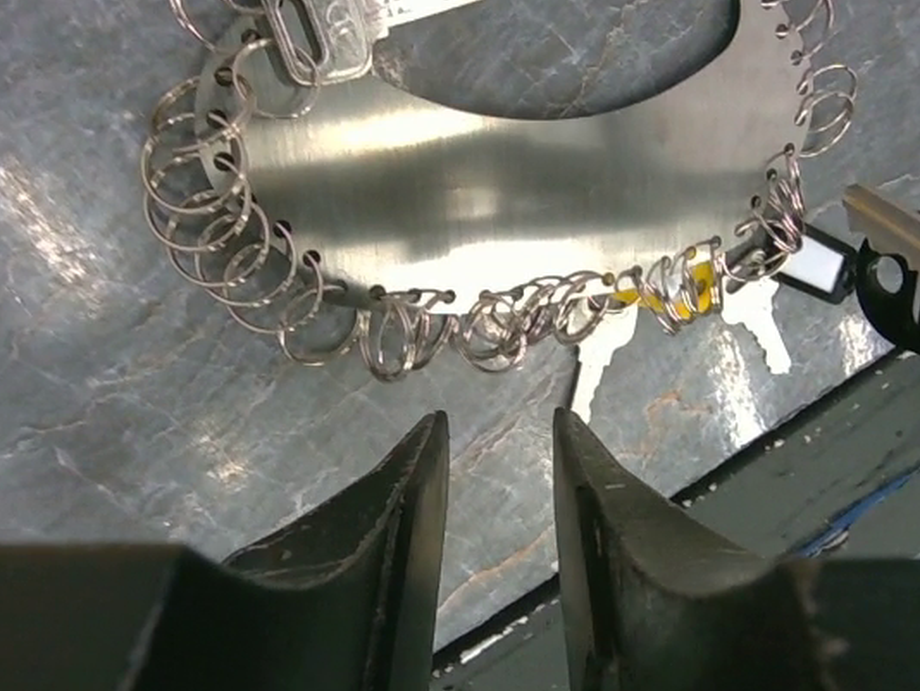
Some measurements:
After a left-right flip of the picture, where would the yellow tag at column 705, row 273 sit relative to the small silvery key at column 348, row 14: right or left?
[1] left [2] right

[1]

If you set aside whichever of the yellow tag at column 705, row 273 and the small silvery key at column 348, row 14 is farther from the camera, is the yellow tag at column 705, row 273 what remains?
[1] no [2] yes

[1]

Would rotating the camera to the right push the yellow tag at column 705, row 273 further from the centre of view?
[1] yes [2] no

[2]

